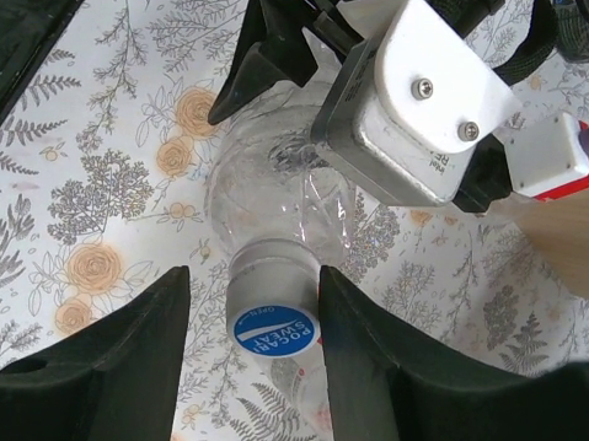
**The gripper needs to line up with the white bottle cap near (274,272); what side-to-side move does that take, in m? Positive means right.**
+0.007

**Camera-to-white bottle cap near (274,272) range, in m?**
0.148

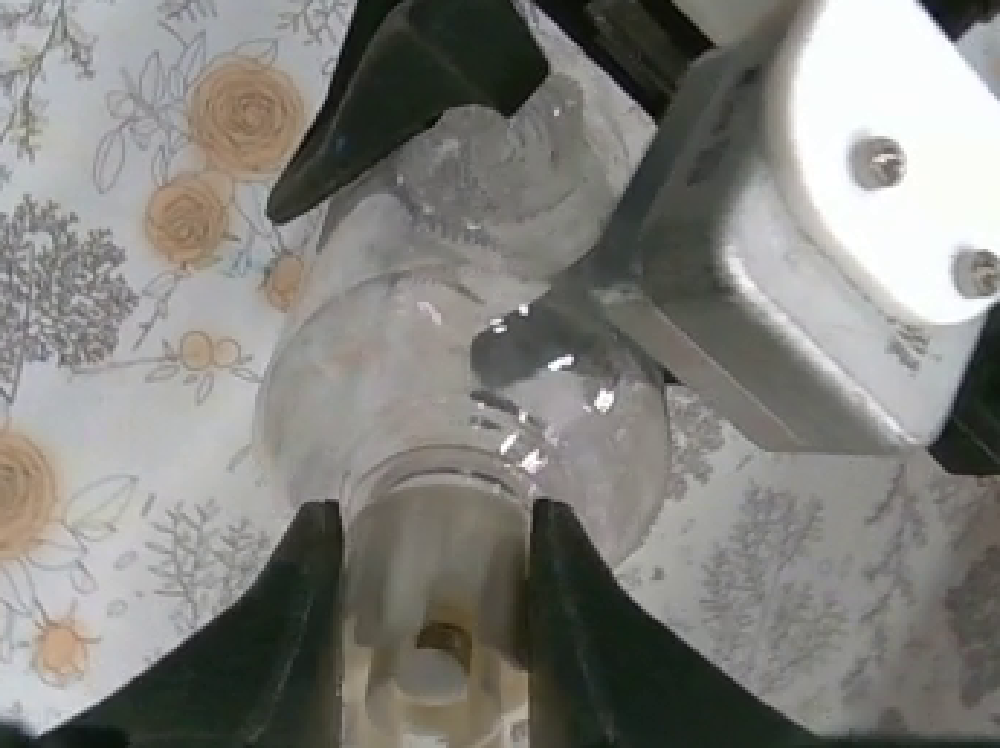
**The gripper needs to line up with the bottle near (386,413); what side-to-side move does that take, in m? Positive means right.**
-0.009

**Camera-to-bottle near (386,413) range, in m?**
0.163

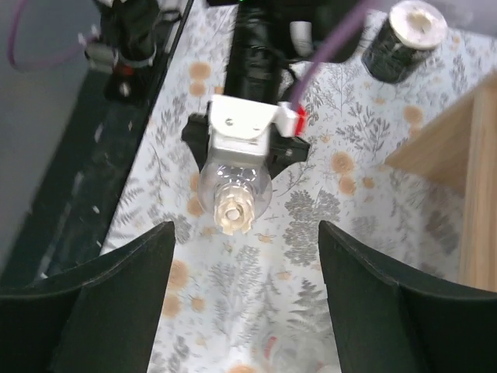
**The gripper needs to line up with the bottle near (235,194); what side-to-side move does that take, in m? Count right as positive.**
-0.009

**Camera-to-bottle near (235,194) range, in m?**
0.228

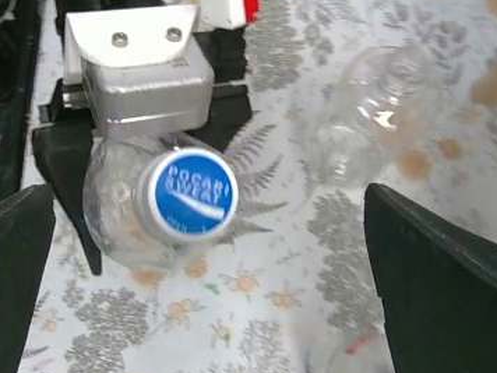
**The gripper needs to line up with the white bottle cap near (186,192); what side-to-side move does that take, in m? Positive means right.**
-0.007

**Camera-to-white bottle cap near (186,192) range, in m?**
0.167

